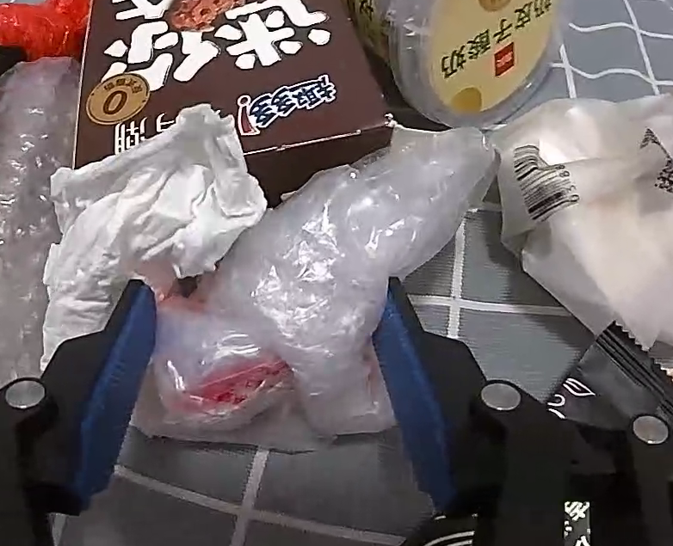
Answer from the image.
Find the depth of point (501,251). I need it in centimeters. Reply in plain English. I'd estimate 16.8 cm.
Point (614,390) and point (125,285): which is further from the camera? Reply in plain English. Point (614,390) is farther.
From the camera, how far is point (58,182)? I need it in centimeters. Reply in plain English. Estimated at 12.7 cm.
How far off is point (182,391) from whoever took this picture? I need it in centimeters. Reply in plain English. 11.3 cm.
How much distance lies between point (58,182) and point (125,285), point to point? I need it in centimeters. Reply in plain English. 4.1 cm or so.
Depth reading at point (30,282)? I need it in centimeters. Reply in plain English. Estimated at 12.6 cm.
